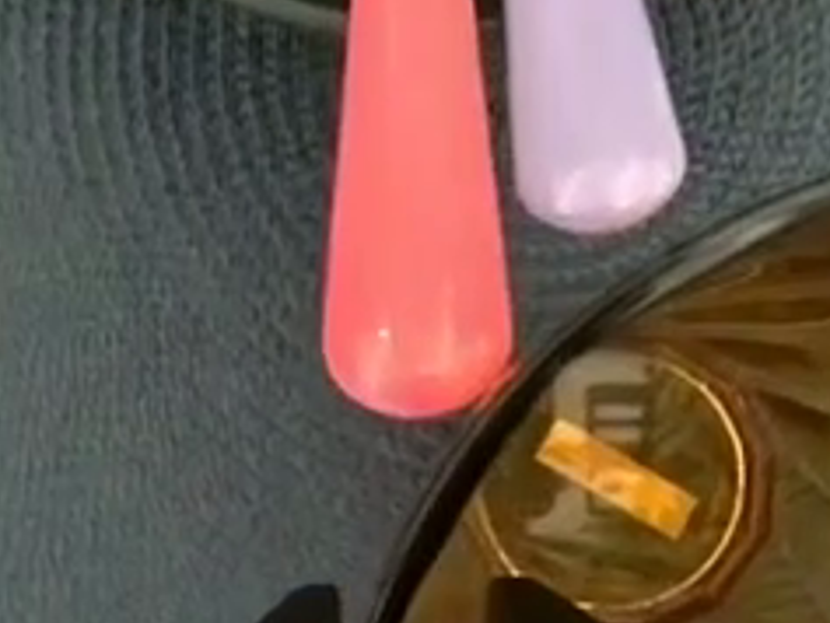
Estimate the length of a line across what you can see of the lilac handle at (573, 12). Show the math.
Physical span ≈ 1.4 cm
Edge pixels: (504, 17), (644, 7)
Span in pixels = √((644 - 504)² + (17 - 7)²) = 140 px
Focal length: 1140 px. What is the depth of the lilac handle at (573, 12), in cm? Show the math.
Depth = focal length · physical span / span in pixels = 1140 · 1.4 / 140 = 11.4 cm
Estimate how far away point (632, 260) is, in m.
0.213
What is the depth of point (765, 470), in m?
0.195
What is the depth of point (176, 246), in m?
0.223
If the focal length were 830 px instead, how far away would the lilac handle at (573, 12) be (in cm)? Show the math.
Depth = focal length · physical span / span in pixels = 830 · 1.4 / 140 = 8.3 cm
